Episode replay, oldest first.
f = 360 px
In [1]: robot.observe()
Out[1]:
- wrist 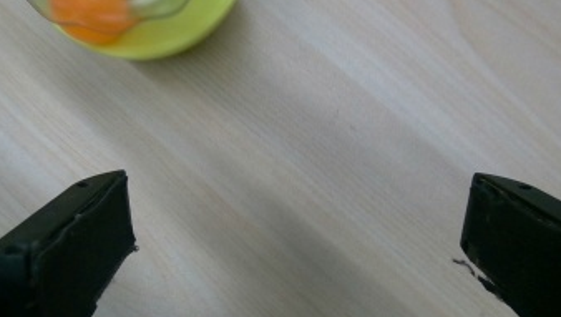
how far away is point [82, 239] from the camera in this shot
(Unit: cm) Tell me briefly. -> Depth: 6.8 centimetres.
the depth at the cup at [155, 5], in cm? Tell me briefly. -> About 12.1 centimetres.
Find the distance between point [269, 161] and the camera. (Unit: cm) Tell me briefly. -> I'd say 16.3 centimetres.
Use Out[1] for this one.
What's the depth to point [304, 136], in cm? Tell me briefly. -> About 16.5 centimetres from the camera.
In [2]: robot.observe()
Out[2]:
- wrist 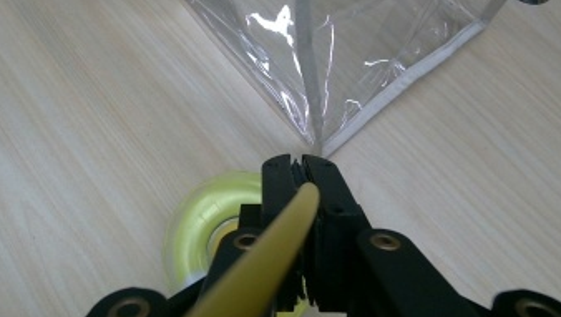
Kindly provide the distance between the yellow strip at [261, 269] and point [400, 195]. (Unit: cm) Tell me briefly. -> My estimate is 21.9 centimetres.
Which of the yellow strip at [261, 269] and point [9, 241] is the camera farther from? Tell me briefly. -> The farther one is point [9, 241].
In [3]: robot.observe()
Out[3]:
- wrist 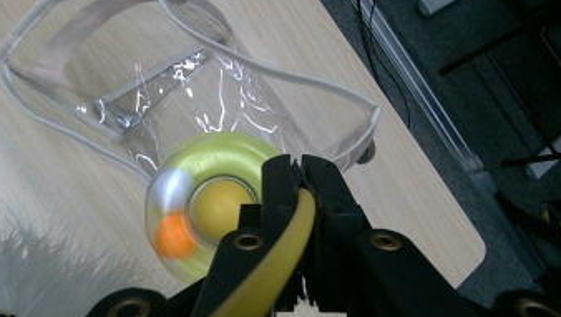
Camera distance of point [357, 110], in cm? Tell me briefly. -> 53.2 centimetres or so.
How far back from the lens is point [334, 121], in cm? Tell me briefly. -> I'd estimate 51.8 centimetres.
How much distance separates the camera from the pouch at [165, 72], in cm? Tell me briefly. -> 46.1 centimetres, roughly.
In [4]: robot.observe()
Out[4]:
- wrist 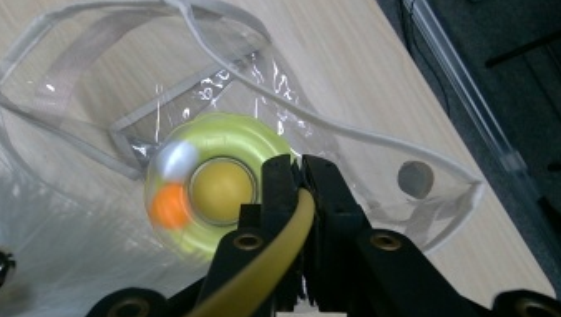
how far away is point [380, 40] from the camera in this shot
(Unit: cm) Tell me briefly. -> About 45.3 centimetres from the camera.
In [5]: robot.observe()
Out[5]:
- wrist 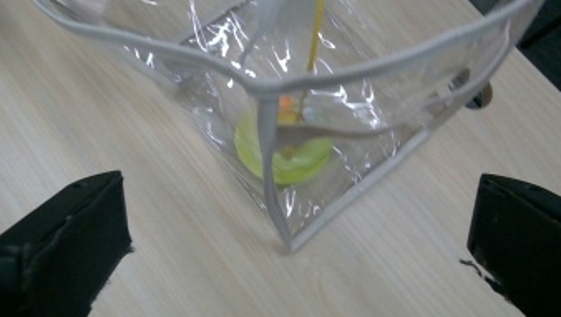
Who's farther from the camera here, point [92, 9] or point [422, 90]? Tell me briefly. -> Farther: point [422, 90]
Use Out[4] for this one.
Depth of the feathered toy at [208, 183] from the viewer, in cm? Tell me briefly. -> Its depth is about 16.1 centimetres.
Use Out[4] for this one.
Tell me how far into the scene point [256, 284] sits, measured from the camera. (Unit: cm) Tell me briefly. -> The camera is 6.0 centimetres from point [256, 284].
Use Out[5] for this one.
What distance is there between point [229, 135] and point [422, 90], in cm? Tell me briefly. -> Just about 21.6 centimetres.
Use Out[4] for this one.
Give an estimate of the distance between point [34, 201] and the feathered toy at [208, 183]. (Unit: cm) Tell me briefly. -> Around 28.3 centimetres, point to point.
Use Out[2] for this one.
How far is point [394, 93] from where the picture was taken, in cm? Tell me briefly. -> Its depth is about 28.1 centimetres.
